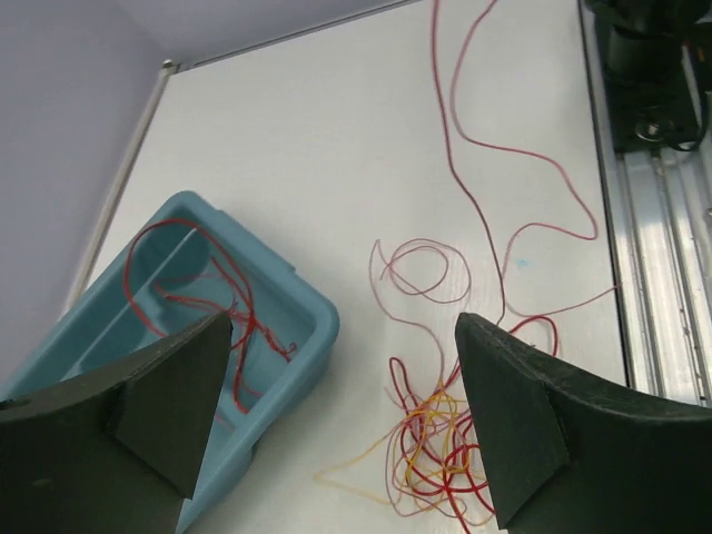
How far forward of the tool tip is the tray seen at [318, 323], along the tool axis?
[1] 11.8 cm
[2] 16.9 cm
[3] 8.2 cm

1

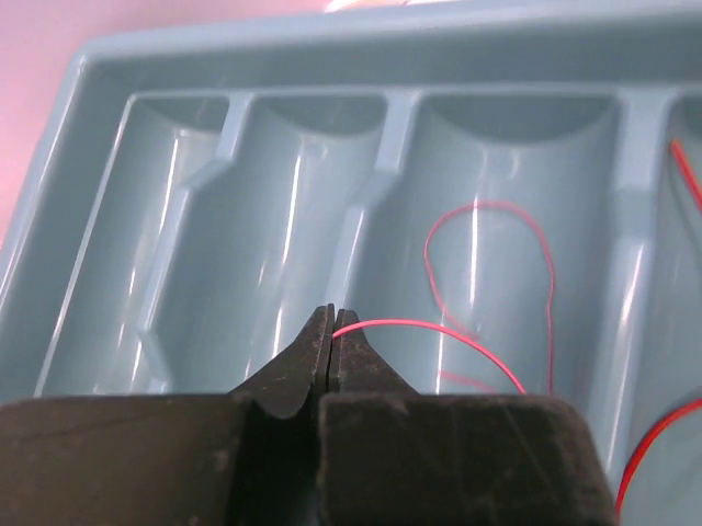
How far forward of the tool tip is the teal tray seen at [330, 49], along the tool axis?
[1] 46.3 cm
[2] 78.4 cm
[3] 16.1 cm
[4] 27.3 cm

3

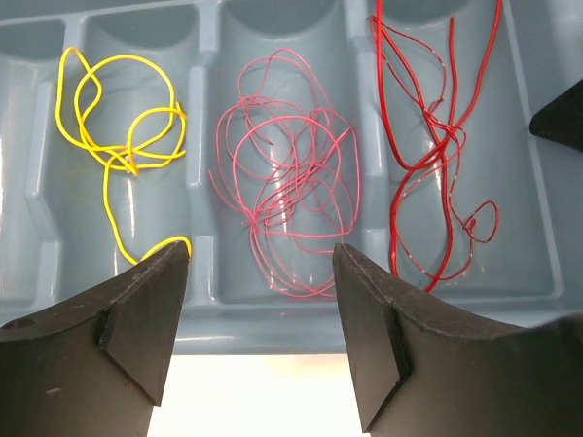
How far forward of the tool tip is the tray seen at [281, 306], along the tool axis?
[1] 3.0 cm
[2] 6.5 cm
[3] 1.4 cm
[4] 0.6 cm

1

